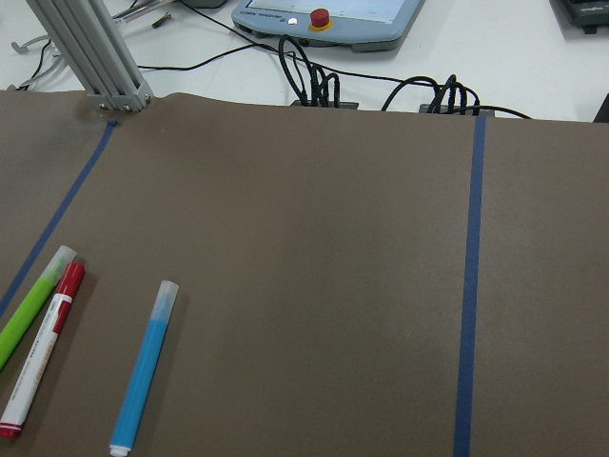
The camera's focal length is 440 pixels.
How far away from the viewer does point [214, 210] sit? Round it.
Roughly 0.42 meters from the viewpoint.
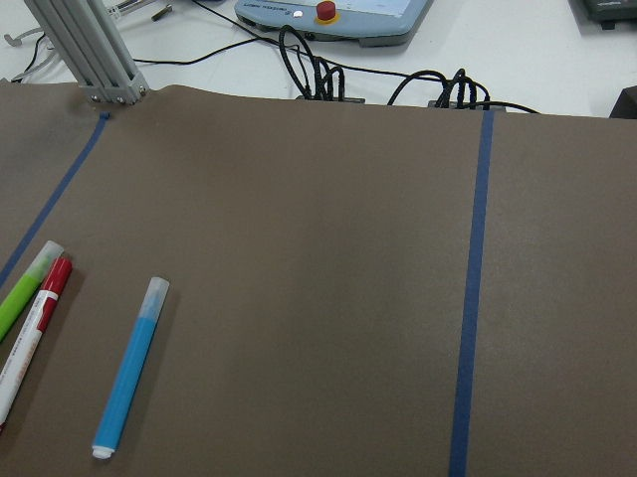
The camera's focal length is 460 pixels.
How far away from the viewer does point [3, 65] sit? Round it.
Roughly 0.80 meters from the viewpoint.
